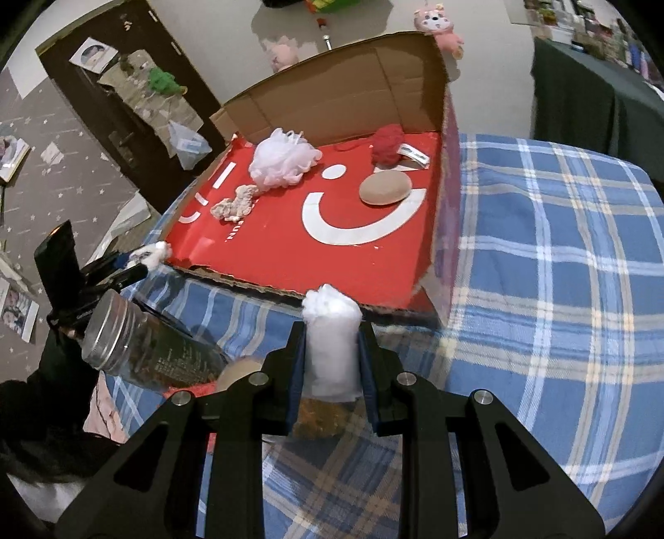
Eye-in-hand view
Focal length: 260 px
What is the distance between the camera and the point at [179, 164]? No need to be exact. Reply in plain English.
Roughly 126 centimetres.

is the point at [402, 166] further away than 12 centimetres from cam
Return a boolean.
true

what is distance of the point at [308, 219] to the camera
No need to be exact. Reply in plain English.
Estimated at 27 centimetres.

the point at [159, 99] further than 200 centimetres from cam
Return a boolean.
false

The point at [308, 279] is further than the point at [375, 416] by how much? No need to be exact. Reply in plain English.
16 centimetres.

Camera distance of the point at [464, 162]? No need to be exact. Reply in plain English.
The depth is 23 centimetres.

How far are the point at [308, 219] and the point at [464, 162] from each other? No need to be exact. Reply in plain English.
Roughly 18 centimetres.

